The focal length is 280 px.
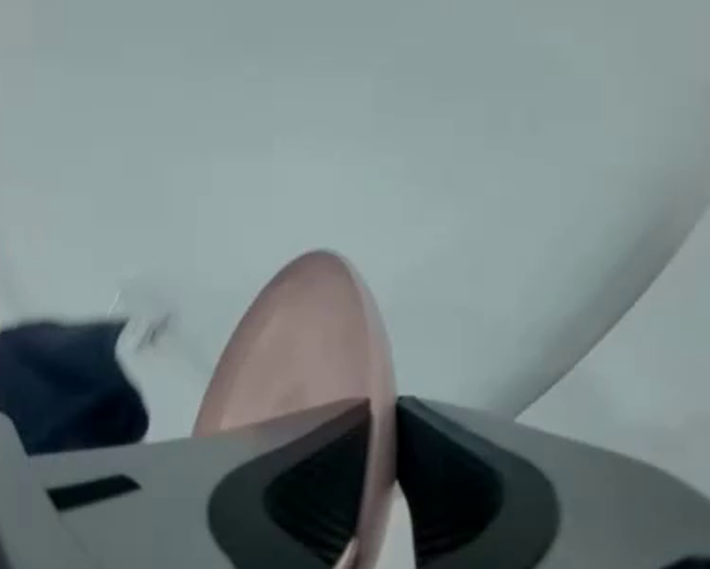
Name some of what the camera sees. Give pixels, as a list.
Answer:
- pink plate (285, 340)

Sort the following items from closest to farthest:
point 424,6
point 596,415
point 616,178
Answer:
point 596,415 → point 424,6 → point 616,178

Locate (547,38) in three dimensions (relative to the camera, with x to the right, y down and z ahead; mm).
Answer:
(278, -368, 273)

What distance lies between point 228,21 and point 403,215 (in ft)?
1.265

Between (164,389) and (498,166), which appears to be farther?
(164,389)

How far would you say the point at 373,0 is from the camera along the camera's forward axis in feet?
0.927

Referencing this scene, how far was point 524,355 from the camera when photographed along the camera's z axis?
40.2 centimetres

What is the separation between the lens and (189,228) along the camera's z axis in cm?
38.2

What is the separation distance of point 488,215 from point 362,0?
0.355 m

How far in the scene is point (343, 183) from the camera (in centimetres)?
35.5

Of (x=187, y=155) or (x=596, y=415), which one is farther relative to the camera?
(x=187, y=155)

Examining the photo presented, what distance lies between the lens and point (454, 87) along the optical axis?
0.311 metres

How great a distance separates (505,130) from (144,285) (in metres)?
0.589

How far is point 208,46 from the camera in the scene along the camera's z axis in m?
0.312

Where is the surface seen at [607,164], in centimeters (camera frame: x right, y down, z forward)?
(39.4, -18.4, 31.7)

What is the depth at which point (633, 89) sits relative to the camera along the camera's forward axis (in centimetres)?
27.4

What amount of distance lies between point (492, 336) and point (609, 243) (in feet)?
0.829

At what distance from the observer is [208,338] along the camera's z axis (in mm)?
421
